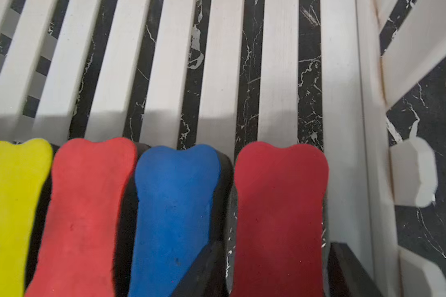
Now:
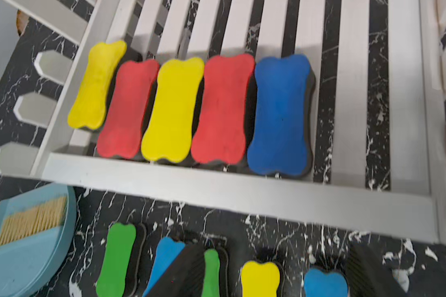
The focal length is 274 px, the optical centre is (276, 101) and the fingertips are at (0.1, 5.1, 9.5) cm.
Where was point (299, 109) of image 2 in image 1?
[202, 240]
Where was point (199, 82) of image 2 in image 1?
[42, 186]
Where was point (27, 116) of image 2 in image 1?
out of view
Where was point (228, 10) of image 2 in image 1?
[103, 52]
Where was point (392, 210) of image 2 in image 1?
out of view
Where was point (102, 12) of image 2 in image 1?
out of view
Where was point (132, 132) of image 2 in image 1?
out of view
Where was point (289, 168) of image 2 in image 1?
out of view
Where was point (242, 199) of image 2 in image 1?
out of view
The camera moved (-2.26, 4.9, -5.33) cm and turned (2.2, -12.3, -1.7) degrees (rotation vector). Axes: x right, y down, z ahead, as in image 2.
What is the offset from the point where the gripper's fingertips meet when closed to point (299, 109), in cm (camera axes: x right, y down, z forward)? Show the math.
In image 1: (202, 240)
Lens distortion: small
Without the rotation = (202, 240) rotated by (-2.2, 12.3, 1.7) degrees = (258, 247)
Parallax in y = 247 - 109 = 138 px
Pixels from centre = 247 - 101 = 146 px
Depth = (focal length · move down - pixels from centre · move ahead) / parallax = (274 · 4.9 - 146 · (-5.33)) / 138 = (1342.6 - (-778.18)) / 138 = 2120.78 / 138 = 15.4 cm
Right of the camera = (x - centre x) · depth / focal length = (299 - 276) · 15.4 / 274 = 1.3 cm
Down from the camera = (y - centre y) · depth / focal length = (109 - 101) · 15.4 / 274 = 0.4 cm
From the fingertips = (right, down, depth) - fingertips = (1.3, 0.4, 15.4) - (0.1, 5.1, 9.5) = (1.2, -4.7, 5.9) cm
If I closed now, would that point be between the fingertips? no
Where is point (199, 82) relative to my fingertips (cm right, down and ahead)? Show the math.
In image 1: (42, 186)
Lens distortion: small
Without the rotation = (42, 186) rotated by (-2.2, 12.3, 1.7) degrees = (125, 180)
Parallax in y = 180 - 82 = 98 px
Pixels from centre = 180 - 101 = 79 px
Depth = (focal length · move down - pixels from centre · move ahead) / parallax = (274 · 4.9 - 79 · (-5.33)) / 98 = (1342.6 - (-421.07)) / 98 = 1763.67 / 98 = 18.0 cm
Right of the camera = (x - centre x) · depth / focal length = (199 - 276) · 18.0 / 274 = -5.1 cm
Down from the camera = (y - centre y) · depth / focal length = (82 - 101) · 18.0 / 274 = -1.2 cm
From the fingertips = (right, down, depth) - fingertips = (-5.1, -1.2, 18.0) - (0.1, 5.1, 9.5) = (-5.2, -6.3, 8.5) cm
If I closed now, would that point be between the fingertips? no
